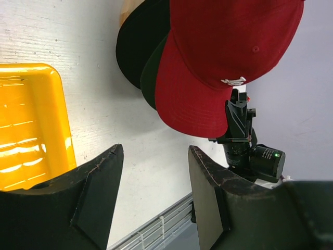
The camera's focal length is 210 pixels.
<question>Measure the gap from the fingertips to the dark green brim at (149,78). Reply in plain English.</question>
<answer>The dark green brim at (149,78) lies roughly 16 cm from the fingertips.</answer>
